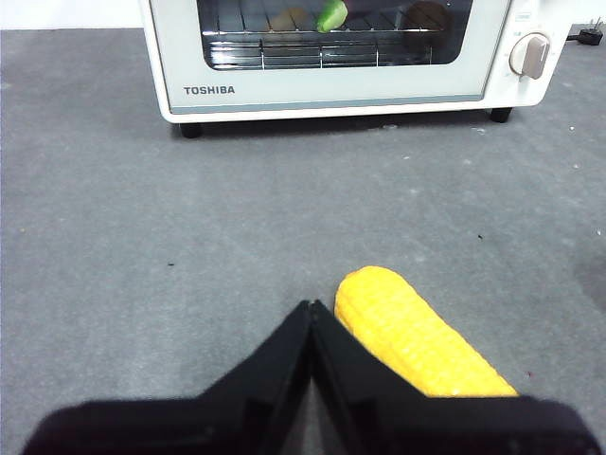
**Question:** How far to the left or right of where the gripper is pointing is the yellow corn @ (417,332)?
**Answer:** right by 0.048 m

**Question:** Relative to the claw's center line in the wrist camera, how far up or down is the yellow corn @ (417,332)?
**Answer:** down by 0.042 m

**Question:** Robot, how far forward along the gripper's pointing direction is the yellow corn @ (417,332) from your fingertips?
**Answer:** around 0.062 m

